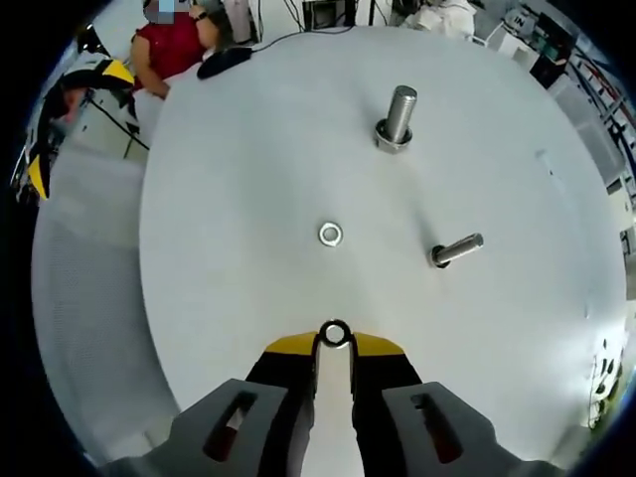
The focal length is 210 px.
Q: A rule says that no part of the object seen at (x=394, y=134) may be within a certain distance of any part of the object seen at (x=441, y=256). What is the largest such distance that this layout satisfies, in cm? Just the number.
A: 9.2
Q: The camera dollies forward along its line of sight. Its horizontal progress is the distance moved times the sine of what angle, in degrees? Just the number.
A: 16
